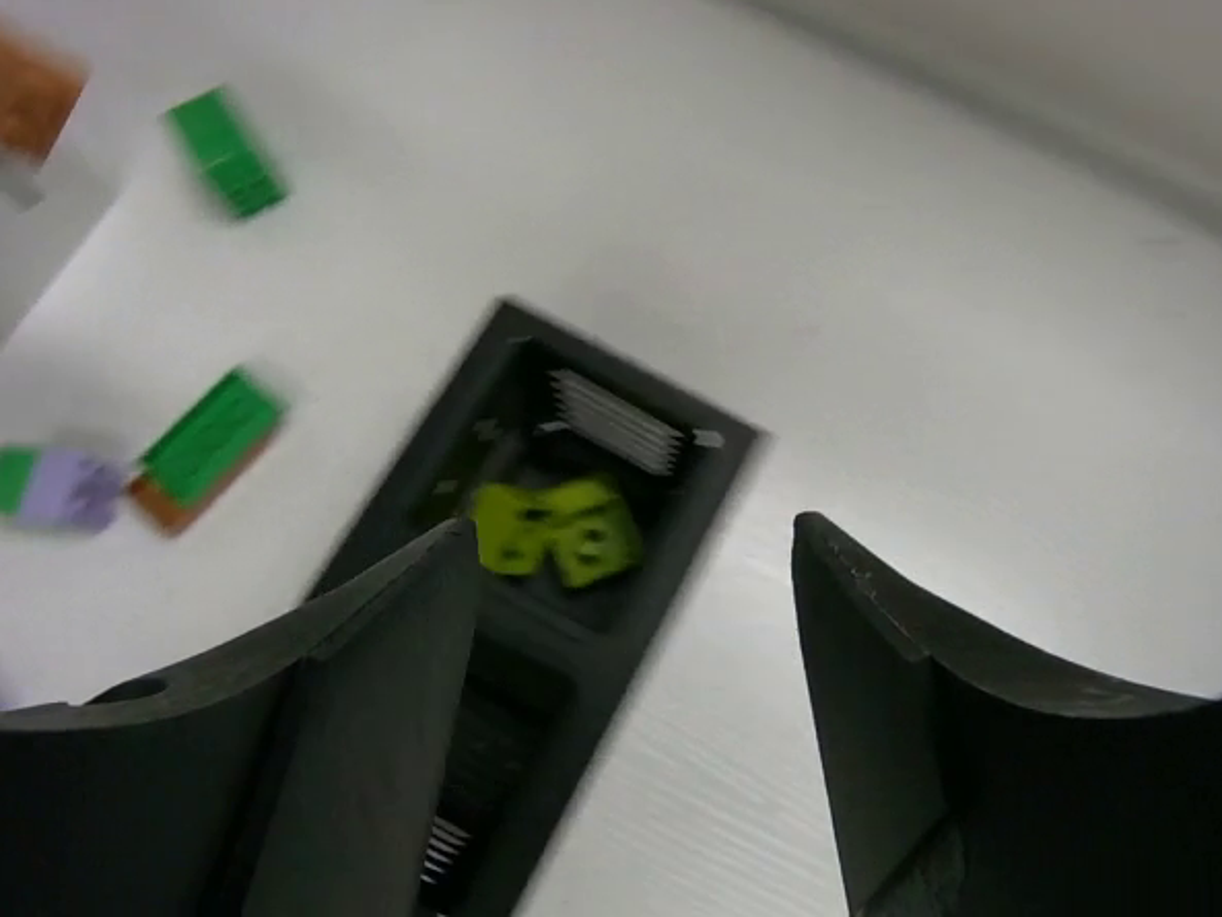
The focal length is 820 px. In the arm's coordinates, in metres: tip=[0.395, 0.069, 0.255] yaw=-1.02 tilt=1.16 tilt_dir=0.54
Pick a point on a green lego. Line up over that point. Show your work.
Green lego: at (227, 153)
Spot straight below the gripper: (639, 592)
Offset right in the picture ~ -0.202 m
Offset up in the picture ~ 0.221 m
Picture right, in the arm's axes = (cos(yaw), sin(yaw)) = (cos(-1.02), sin(-1.02)) = (0.523, -0.852)
Picture up, in the arm's axes = (-sin(yaw), cos(yaw)) = (0.852, 0.523)
Move = offset right * picture right + offset up * picture up = -0.202 * (0.523, -0.852) + 0.221 * (0.852, 0.523) = (0.083, 0.288) m
Goal = tip + move = (0.395, 0.069) + (0.083, 0.288) = (0.478, 0.357) m
Distance to move = sqrt(0.083**2 + 0.288**2) = 0.300 m
Lined up already (within 0.02 m)? 0.300 >= 0.02, so no
